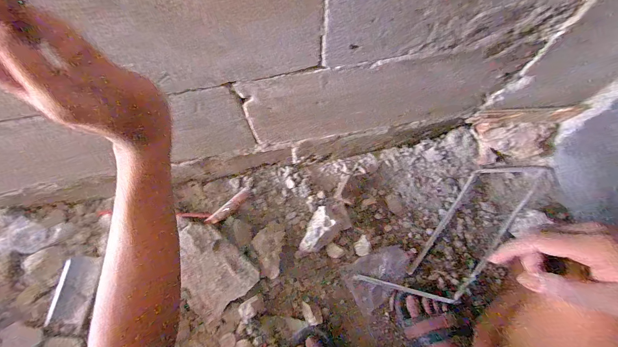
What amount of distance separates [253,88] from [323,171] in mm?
359

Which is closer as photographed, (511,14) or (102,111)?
(102,111)

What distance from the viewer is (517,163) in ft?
2.114

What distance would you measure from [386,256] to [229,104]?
48.5 cm

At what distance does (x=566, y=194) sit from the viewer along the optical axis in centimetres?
62.1

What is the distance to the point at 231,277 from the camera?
0.560 m

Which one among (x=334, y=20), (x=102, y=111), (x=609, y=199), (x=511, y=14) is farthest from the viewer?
(x=609, y=199)

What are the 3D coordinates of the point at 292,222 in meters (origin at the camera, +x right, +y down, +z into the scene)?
(-0.040, 0.121, 0.657)

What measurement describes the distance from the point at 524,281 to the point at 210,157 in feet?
1.720

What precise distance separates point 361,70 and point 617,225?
0.661m

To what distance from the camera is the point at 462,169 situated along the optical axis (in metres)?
0.680

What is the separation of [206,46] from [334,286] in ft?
1.791

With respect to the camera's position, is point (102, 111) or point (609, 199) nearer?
point (102, 111)

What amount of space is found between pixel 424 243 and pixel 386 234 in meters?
0.090

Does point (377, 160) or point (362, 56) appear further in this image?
point (377, 160)

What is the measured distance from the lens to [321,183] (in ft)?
2.279

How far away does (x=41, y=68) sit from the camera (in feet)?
0.524

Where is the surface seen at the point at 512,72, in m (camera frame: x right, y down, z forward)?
(0.348, -0.173, 0.459)

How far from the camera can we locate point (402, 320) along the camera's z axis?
0.582 metres

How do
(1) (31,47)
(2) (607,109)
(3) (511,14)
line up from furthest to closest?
(2) (607,109), (3) (511,14), (1) (31,47)

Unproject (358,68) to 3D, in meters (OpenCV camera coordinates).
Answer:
(0.071, -0.150, 0.381)

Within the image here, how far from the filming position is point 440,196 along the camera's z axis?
669mm

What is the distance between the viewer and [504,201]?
662 mm
